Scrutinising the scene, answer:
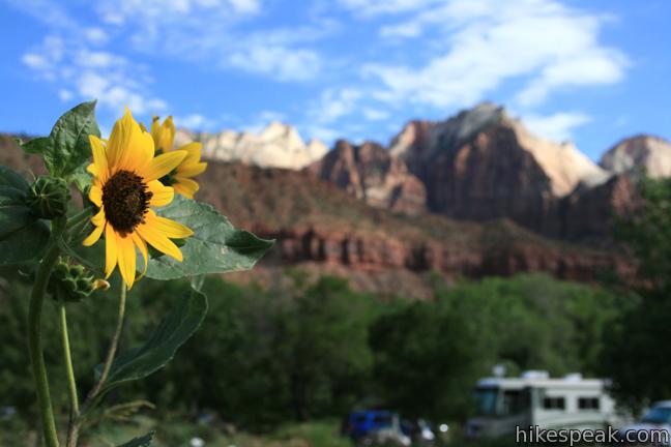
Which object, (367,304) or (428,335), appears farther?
(367,304)

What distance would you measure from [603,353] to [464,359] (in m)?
5.32

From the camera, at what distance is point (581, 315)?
184 ft

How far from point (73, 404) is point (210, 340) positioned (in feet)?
105

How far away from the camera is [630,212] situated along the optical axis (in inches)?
834

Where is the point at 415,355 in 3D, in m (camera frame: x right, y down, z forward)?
(2.50, 4.12, 24.64)

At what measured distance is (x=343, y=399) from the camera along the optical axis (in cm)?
3506

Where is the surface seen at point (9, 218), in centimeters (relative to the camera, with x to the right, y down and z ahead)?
(-36, -1, 88)

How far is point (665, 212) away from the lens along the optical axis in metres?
20.2

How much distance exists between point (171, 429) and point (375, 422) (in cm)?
1280

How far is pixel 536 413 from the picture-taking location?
23.3 m

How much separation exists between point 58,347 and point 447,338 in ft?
41.9

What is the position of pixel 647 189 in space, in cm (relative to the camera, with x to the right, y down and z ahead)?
(820, -88, 2075)

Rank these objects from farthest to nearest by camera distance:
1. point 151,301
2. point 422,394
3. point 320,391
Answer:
1. point 320,391
2. point 151,301
3. point 422,394

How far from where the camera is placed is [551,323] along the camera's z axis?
53.7 meters

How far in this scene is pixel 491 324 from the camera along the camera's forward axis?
1954 inches

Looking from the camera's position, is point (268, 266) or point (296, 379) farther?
point (268, 266)

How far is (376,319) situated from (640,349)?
16723 mm

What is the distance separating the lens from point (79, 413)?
1.05 m

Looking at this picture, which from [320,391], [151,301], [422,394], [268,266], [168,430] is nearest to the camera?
[168,430]

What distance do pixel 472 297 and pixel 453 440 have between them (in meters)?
38.6

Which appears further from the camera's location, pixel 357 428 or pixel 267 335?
pixel 267 335

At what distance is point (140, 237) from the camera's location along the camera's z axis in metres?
0.91
